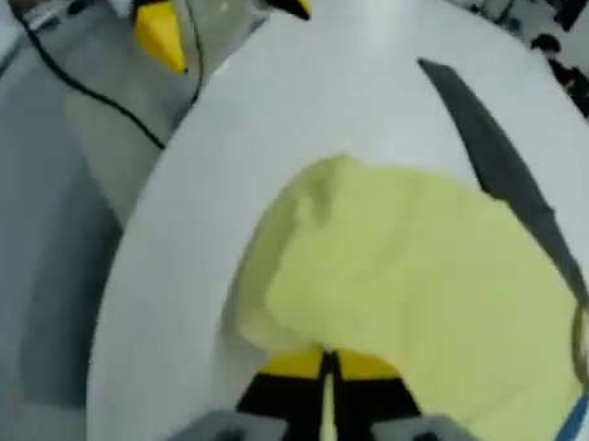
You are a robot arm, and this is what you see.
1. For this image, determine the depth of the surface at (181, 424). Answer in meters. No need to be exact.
0.13 metres
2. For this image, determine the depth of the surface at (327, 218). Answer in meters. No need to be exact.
0.20 metres
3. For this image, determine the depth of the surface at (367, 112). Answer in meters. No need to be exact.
0.28 metres
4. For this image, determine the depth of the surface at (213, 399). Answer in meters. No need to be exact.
0.14 metres
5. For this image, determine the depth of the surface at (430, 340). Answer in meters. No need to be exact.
0.17 metres
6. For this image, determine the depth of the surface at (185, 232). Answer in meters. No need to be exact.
0.20 metres
